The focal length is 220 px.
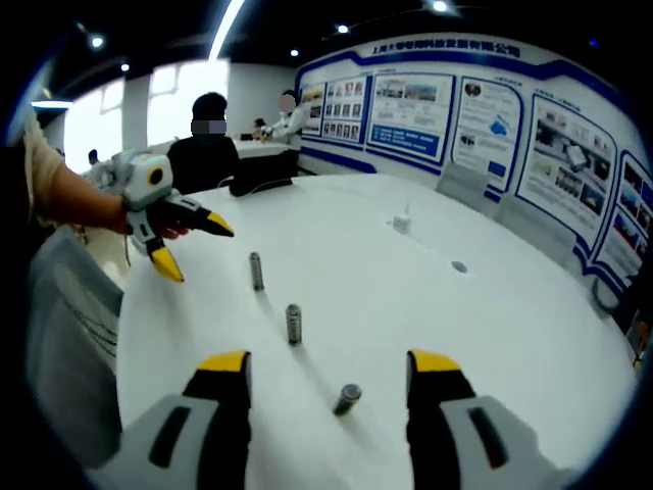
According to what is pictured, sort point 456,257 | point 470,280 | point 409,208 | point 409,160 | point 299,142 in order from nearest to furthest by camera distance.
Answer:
point 470,280, point 456,257, point 409,208, point 409,160, point 299,142

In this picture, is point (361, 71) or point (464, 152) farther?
point (361, 71)

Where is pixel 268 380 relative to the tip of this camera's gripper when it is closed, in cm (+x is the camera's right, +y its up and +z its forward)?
(-6.5, -6.6, 5.5)

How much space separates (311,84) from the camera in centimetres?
333.0

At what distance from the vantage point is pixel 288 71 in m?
3.435

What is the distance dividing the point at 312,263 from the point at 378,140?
273.7 centimetres

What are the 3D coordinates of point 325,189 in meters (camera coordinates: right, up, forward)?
(-0.015, 0.218, 0.725)

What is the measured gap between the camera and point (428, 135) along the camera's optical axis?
1.921 meters

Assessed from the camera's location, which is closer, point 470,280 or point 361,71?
point 470,280

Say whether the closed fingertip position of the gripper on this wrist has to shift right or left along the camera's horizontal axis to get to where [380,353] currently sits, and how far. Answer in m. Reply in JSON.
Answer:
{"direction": "right", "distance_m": 0.053}

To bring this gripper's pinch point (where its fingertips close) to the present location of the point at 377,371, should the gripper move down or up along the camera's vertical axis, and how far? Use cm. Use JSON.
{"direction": "down", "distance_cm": 6.6}

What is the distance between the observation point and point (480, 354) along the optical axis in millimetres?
213

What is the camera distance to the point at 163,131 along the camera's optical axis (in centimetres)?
258.1

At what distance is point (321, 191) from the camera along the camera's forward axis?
2.307 feet

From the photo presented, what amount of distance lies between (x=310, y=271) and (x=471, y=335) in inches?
10.57

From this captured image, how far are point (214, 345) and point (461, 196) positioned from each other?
1.979 metres

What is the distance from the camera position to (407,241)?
18.11 inches

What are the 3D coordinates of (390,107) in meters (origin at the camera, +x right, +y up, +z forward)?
(0.754, 1.816, 2.180)

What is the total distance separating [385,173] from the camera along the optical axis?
2.615 m

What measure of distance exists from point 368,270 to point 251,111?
4.672 m

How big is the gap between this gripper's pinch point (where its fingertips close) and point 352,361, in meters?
0.104

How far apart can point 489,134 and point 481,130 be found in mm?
93

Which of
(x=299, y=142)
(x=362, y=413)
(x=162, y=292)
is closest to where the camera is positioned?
(x=362, y=413)

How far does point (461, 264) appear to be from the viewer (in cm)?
39.9

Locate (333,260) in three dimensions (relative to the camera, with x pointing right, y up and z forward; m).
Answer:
(0.005, -0.015, 0.368)

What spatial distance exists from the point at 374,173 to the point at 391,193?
7.185ft
